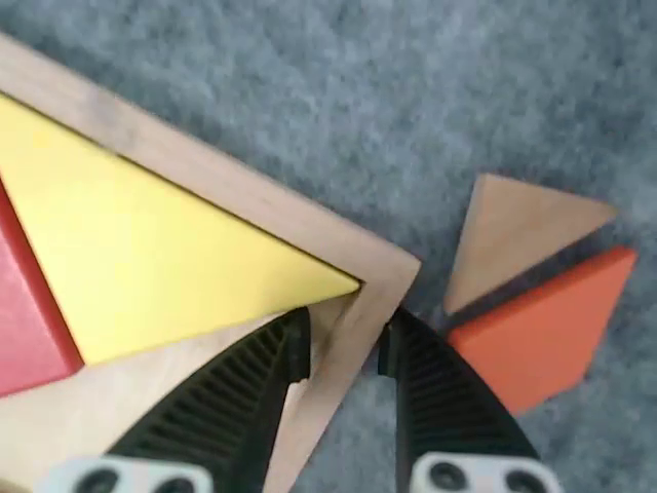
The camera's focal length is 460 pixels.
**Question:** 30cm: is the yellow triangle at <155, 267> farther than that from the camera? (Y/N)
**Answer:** N

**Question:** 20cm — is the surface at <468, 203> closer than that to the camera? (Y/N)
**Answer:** Y

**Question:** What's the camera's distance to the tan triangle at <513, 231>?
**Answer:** ~11.1cm

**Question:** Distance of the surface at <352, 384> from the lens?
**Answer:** ~12.9cm

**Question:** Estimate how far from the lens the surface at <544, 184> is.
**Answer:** ~11.7cm

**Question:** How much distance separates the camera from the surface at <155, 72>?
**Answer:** ~10.9cm

